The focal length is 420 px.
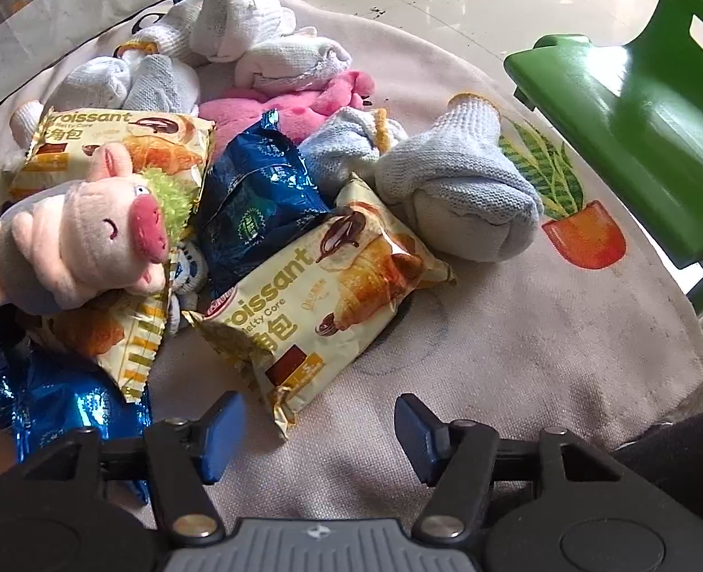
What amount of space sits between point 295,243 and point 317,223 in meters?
0.018

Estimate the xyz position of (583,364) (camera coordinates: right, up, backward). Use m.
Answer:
(0.120, -0.039, -0.190)

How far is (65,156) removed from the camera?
0.183m

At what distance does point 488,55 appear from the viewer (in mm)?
776

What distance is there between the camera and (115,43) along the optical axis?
1.359 ft

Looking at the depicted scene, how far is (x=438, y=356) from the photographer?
0.685ft

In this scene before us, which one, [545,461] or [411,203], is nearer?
[545,461]

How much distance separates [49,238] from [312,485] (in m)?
0.164

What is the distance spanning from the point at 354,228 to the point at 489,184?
2.70 inches

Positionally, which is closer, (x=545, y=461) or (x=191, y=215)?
(x=545, y=461)

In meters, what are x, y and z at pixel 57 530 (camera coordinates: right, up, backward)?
(-0.044, -0.037, -0.044)

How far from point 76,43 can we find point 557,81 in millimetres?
1713

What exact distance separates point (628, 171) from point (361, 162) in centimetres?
20.4

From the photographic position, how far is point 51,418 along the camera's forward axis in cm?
15.4

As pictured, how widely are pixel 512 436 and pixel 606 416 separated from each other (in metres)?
0.053

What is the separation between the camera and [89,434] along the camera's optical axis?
77 mm

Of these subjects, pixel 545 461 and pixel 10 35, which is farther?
pixel 10 35

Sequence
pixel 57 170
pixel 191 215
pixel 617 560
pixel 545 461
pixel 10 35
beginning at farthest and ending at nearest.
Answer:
pixel 10 35
pixel 191 215
pixel 57 170
pixel 545 461
pixel 617 560

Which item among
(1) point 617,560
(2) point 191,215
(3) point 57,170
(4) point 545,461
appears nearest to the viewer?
(1) point 617,560

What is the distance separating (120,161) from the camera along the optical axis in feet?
0.542

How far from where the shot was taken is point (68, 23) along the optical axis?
1103mm

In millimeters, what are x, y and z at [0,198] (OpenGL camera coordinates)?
(-237, 64, -208)

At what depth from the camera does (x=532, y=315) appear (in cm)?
21.0
